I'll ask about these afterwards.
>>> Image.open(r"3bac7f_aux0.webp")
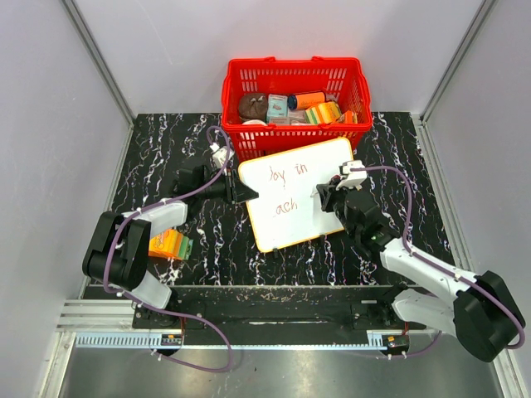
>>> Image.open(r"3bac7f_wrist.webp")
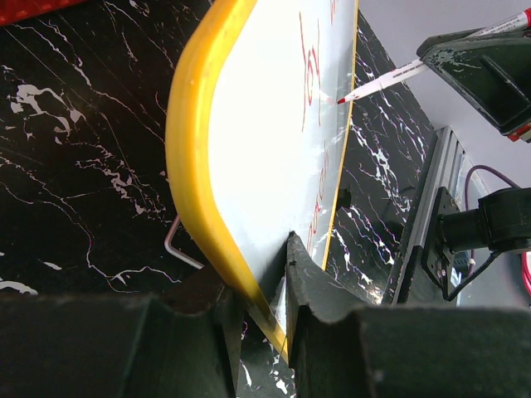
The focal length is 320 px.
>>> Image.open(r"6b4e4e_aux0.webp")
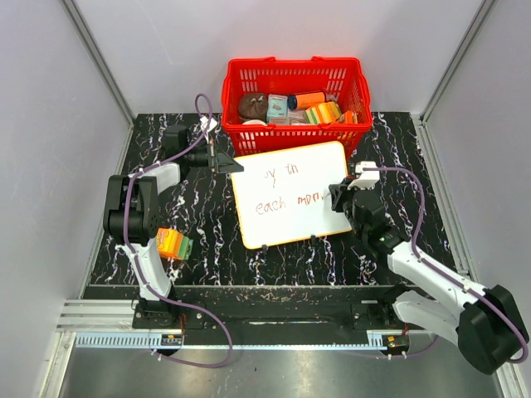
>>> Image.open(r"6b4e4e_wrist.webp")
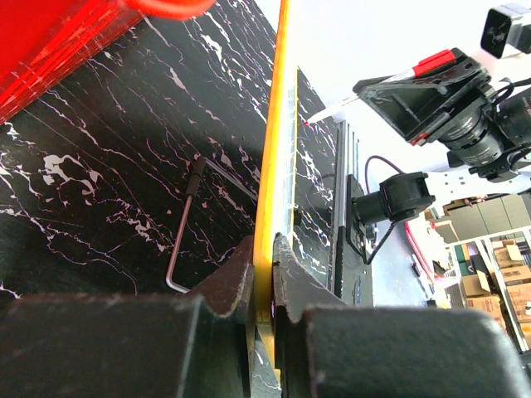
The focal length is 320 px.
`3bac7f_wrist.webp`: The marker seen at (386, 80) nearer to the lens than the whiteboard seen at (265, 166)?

no

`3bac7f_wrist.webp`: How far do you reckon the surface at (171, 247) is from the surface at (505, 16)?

69.1 cm

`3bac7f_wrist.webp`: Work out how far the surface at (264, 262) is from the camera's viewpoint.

11.2 cm

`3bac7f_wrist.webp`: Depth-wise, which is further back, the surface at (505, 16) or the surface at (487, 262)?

the surface at (505, 16)

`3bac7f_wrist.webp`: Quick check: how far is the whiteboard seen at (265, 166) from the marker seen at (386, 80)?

18.2 cm

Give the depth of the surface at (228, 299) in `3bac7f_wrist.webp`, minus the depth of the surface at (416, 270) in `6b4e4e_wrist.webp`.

-87.8 cm

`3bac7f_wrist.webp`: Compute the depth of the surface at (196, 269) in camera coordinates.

25.9 cm

